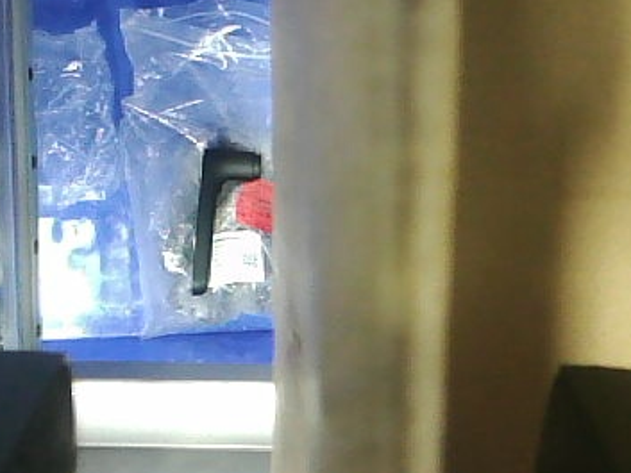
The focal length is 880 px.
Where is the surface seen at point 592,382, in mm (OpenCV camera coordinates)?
(33, 18, 109)

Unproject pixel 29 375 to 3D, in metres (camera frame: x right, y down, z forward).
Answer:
(-0.033, 0.016, 0.101)

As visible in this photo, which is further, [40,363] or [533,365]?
[533,365]

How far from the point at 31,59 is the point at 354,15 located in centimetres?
31.0

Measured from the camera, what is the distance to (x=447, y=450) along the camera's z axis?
27.3 cm

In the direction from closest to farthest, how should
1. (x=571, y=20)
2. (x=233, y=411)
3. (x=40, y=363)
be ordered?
1. (x=40, y=363)
2. (x=571, y=20)
3. (x=233, y=411)

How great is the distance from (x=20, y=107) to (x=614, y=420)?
0.293 m

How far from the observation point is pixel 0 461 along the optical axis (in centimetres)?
8.6

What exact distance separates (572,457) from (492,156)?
0.181m

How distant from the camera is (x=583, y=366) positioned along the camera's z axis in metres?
0.116

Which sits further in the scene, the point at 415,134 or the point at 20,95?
the point at 20,95

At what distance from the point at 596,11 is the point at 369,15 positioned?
23.9 cm

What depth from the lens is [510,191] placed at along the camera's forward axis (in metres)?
0.280

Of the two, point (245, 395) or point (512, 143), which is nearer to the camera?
point (512, 143)

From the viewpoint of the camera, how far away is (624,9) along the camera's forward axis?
278mm

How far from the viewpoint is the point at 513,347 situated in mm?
287

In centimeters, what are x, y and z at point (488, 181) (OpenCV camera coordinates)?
(5.4, -1.7, 27.8)

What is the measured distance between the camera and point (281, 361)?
100 mm

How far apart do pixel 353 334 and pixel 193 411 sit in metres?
0.293

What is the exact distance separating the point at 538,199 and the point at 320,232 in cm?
22.8

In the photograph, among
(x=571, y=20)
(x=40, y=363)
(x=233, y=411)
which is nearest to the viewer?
(x=40, y=363)

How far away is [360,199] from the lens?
61 mm

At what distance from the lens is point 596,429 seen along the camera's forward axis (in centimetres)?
9.9
